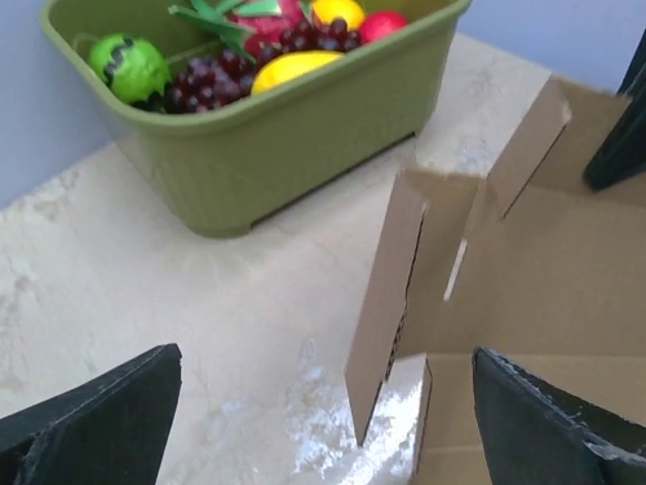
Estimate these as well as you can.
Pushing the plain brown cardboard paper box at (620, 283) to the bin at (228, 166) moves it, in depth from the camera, farther
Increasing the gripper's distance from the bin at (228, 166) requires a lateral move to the right.
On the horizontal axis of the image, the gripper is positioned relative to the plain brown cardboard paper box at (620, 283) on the left.
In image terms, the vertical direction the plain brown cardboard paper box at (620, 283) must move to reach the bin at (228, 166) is up.
